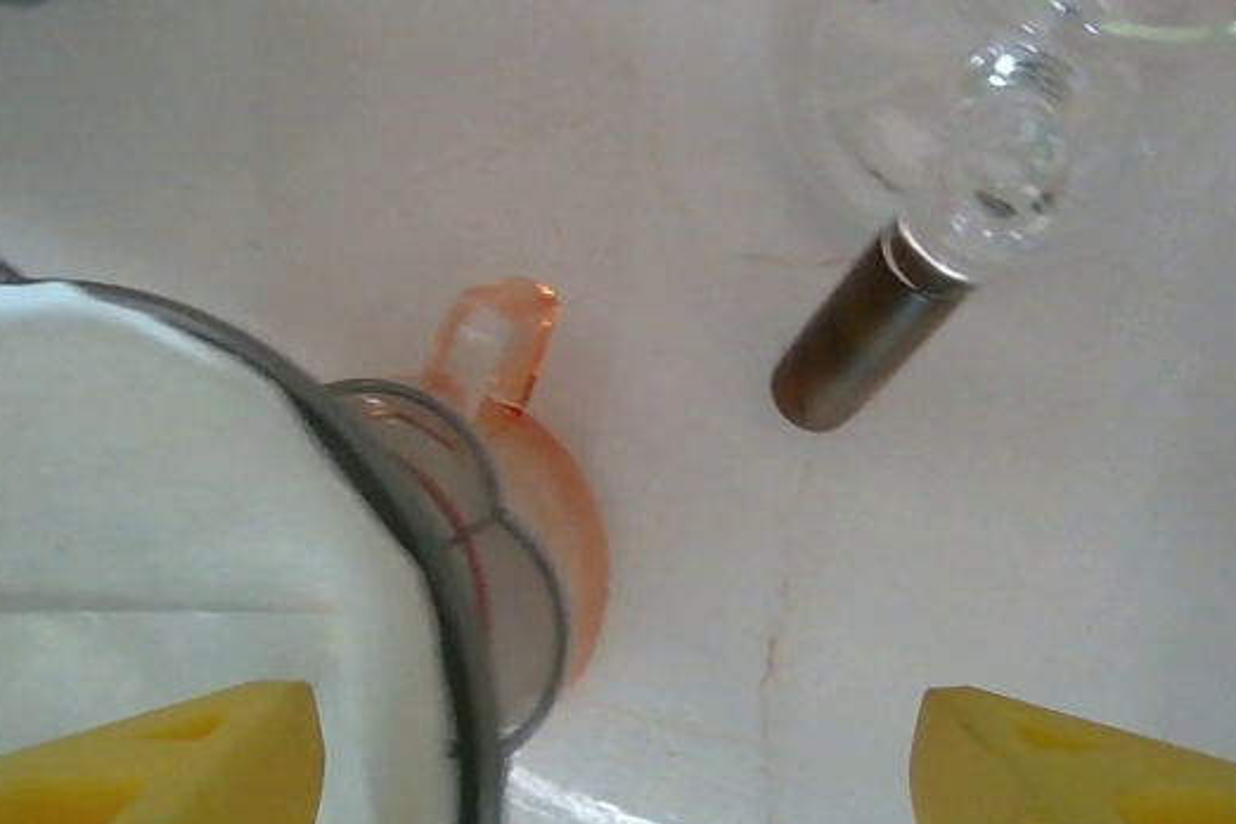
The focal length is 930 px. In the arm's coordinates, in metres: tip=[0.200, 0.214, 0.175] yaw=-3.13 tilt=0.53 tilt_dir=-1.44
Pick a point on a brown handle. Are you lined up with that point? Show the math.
Brown handle: at (896, 297)
Spot straight below the gripper: (655, 556)
Error right in the picture ≈ 0.047 m
Error up in the picture ≈ 0.057 m
Picture right, in the arm's axes = (cos(yaw), sin(yaw)) = (cos(-3.13), sin(-3.13)) = (-1.000, -0.012)
Picture up, in the arm's axes = (-sin(yaw), cos(yaw)) = (0.012, -1.000)
Move = error right · picture right + error up · picture up = 0.047 · (-1.000, -0.012) + 0.057 · (0.012, -1.000) = (-0.046, -0.058) m
New position = tip + move = (0.200, 0.214) + (-0.046, -0.058) = (0.154, 0.156) m
Distance to move = √((-0.046)² + (-0.058)²) = 0.074 m
Lined up (within 0.02 m)? 0.074 ≥ 0.02, so no
